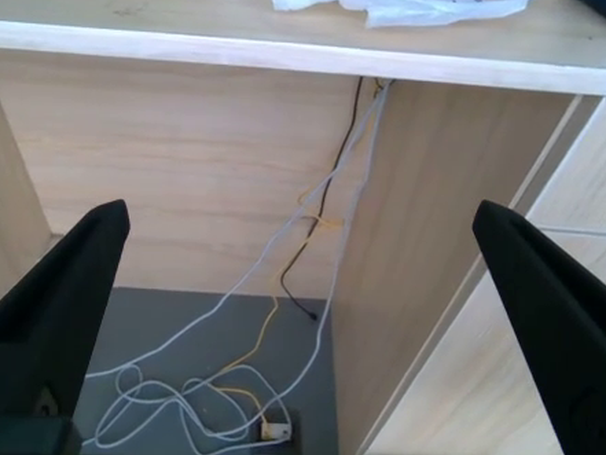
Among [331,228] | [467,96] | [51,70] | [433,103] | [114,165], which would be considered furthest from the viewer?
[331,228]

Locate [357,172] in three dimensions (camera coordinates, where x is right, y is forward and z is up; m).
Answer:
(0.106, 0.933, 0.109)

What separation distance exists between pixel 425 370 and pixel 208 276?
72.6 centimetres

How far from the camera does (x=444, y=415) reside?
70.0cm

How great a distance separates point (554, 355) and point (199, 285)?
1179 millimetres

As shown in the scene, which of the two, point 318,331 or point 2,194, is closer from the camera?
point 2,194

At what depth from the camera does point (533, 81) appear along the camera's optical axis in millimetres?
329

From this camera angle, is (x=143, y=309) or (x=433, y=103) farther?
(x=143, y=309)

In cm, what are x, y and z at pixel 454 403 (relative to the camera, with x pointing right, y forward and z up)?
(21.7, 66.9, -25.7)

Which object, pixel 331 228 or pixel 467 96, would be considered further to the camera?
pixel 331 228

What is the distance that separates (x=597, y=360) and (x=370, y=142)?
816 mm

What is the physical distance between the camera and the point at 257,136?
876mm

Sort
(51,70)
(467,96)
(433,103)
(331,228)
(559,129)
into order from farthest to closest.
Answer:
(331,228) → (51,70) → (433,103) → (467,96) → (559,129)

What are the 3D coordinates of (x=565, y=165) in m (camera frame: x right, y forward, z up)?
(0.214, 0.387, 0.050)

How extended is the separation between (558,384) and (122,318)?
1201 mm

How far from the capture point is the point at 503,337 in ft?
1.81

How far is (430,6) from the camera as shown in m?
0.29

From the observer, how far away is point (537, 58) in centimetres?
32.3

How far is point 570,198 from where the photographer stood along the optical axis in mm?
419

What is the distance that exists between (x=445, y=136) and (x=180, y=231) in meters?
0.70

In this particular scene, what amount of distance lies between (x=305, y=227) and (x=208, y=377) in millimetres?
437

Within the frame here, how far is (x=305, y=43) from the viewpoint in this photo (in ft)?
0.98

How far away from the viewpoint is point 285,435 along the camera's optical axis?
1015 mm
